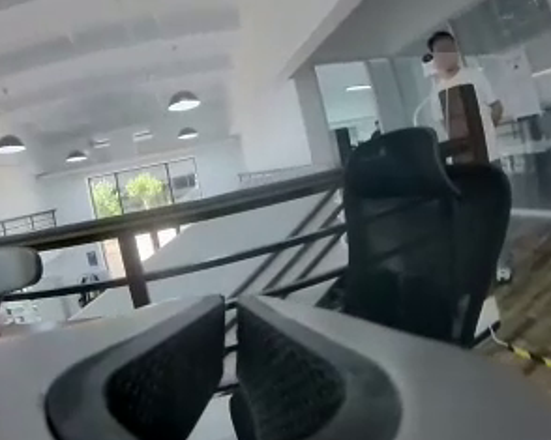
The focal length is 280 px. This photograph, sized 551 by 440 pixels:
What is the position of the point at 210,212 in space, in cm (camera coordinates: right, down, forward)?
(-23.0, -2.3, 100.6)

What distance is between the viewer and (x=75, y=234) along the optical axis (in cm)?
85.7

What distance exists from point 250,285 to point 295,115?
241.1 cm

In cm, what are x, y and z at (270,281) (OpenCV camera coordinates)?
(-3.8, 58.3, 272.1)

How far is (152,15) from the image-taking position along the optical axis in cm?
344.1

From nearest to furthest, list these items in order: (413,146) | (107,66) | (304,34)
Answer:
1. (413,146)
2. (304,34)
3. (107,66)

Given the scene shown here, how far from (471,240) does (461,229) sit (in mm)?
33

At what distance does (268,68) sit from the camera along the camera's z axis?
3.575 m

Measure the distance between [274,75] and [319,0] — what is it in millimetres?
1617

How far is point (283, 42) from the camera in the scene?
2.863 meters

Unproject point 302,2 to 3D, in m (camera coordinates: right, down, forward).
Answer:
(0.317, -1.983, 2.166)

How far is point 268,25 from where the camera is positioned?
10.034 ft

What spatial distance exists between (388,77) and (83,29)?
4927mm

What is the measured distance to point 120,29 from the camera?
348.6 centimetres

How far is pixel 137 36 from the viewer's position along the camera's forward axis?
3628 mm

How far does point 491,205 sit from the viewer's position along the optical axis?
548 mm

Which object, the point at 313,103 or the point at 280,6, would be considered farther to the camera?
the point at 313,103

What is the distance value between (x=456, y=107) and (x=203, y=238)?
82.36 inches

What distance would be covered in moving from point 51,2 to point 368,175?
4.335 meters

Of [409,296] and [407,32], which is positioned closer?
[409,296]

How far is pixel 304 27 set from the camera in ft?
7.562

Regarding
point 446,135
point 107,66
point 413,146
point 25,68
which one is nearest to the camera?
point 413,146

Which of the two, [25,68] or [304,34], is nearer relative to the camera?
[304,34]
